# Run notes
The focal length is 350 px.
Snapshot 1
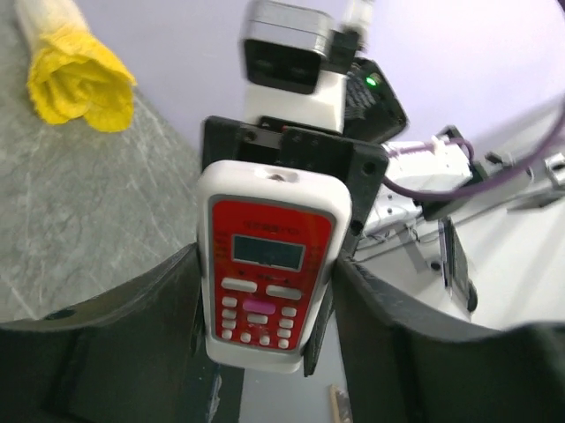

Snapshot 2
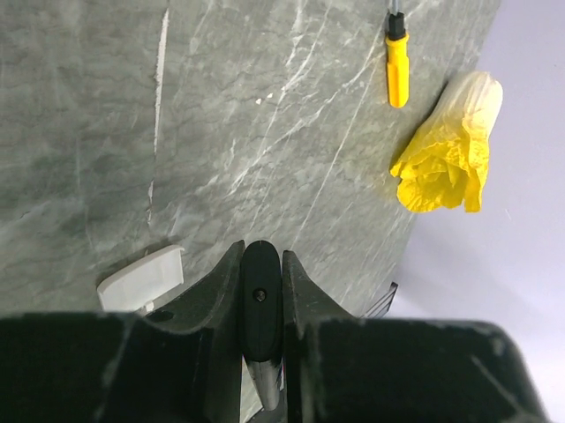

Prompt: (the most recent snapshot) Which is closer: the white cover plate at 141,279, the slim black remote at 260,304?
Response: slim black remote

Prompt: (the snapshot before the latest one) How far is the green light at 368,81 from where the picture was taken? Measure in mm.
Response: 249

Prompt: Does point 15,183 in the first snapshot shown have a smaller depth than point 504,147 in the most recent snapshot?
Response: Yep.

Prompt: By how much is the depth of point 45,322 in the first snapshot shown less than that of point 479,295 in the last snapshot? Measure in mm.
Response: 613

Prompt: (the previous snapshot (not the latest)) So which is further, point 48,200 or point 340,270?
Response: point 48,200

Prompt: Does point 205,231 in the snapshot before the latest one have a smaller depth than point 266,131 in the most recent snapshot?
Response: Yep.

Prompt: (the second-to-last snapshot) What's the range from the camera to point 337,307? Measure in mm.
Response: 126

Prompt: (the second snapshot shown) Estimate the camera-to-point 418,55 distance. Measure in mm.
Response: 374

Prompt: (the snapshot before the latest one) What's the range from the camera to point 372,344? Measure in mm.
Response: 80

